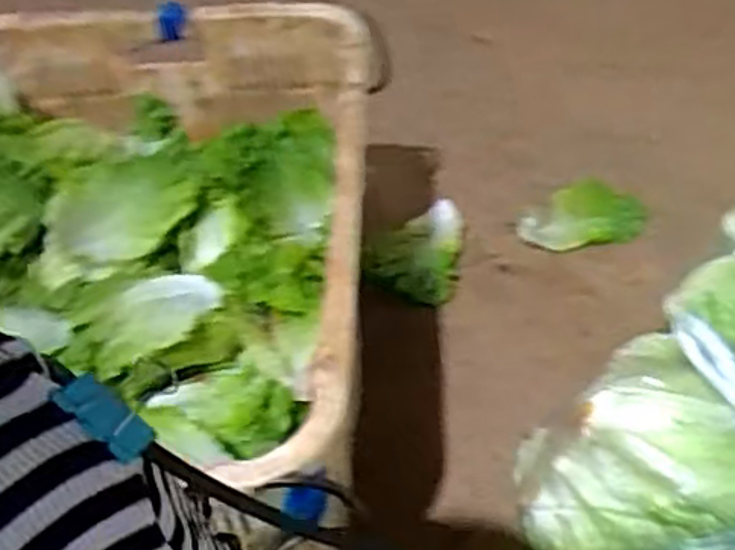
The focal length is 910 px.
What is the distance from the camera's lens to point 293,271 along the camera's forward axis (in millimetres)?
860

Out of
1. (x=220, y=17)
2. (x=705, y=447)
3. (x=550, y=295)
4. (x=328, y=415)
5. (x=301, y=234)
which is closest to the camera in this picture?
(x=328, y=415)

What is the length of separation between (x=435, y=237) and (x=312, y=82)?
30.7cm

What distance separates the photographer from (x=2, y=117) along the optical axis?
40.72 inches

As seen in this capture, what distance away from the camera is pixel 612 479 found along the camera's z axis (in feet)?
2.428

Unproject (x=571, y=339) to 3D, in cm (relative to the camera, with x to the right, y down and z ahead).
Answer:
(26.0, 8.2, 114.3)

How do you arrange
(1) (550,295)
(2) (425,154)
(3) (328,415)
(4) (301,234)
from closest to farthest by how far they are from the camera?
(3) (328,415), (4) (301,234), (1) (550,295), (2) (425,154)

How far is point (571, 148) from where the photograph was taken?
1.503 metres

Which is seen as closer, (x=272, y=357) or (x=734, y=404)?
(x=734, y=404)

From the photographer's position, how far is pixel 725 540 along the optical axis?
690mm

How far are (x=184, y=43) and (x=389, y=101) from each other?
0.524 m

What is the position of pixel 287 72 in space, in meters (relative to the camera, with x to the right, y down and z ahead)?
(-0.090, -0.232, 1.092)

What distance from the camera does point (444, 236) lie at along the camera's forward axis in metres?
1.295

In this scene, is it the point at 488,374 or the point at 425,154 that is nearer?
the point at 488,374

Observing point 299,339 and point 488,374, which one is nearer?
point 299,339

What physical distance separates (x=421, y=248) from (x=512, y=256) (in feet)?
0.419

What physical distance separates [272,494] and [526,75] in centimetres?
121.7

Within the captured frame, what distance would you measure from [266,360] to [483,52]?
3.164 ft

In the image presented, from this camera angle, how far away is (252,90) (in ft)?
3.648

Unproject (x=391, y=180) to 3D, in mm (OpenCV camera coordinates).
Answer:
(36, -138, 1358)

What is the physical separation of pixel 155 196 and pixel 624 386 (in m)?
0.515

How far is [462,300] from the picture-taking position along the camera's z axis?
119.0 centimetres

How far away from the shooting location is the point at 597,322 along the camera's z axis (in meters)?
1.164
